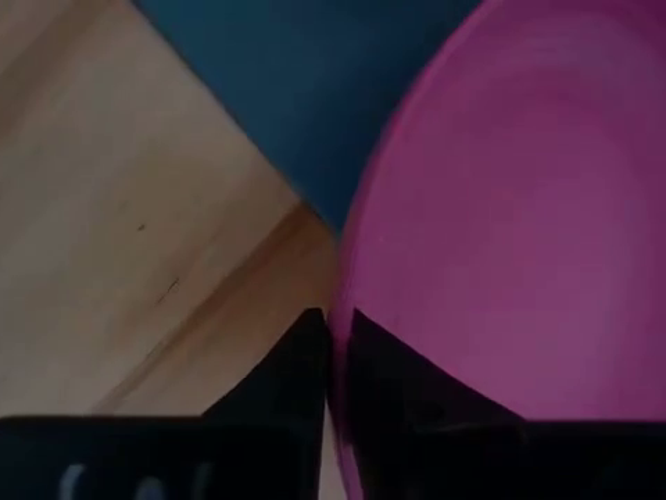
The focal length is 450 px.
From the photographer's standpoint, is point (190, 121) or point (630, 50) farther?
point (630, 50)

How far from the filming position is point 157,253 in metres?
0.12

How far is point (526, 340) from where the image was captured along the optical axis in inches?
5.91

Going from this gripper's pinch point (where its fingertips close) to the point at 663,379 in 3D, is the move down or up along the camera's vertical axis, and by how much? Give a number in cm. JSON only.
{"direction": "down", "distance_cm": 2.6}

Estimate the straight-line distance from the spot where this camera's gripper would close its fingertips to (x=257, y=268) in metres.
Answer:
0.04

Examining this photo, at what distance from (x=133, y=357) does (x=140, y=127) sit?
0.208 feet

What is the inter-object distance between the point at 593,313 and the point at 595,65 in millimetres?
80

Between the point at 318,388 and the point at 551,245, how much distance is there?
109 mm

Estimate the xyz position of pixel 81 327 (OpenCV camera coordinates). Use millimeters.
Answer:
(-68, 21, 115)

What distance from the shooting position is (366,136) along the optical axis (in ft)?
0.45

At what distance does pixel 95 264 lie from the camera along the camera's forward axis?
0.373ft

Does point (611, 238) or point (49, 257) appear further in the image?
point (611, 238)

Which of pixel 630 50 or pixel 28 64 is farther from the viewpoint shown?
pixel 630 50

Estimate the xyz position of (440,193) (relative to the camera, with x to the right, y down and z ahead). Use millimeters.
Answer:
(28, -15, 123)

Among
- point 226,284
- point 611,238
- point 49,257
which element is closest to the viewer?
point 49,257

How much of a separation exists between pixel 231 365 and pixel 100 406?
38 millimetres

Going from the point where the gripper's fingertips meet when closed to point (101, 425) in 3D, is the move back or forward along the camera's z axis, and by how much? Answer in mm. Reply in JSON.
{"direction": "back", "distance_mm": 76}

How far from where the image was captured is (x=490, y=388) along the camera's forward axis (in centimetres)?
14.4

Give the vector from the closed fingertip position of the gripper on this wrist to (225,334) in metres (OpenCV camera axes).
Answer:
(-0.033, 0.005, 0.022)

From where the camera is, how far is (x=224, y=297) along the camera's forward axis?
0.13m

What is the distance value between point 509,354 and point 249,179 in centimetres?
9.8

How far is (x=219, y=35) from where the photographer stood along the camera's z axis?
11.7 centimetres

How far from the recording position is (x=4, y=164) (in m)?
0.10

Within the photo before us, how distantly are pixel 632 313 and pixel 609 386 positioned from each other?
0.089 feet

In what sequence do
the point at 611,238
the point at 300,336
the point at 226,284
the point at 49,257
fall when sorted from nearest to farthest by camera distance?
the point at 300,336 → the point at 49,257 → the point at 226,284 → the point at 611,238

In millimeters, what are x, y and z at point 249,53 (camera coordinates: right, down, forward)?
(-23, -54, 121)

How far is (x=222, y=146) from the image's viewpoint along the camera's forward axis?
0.12 metres
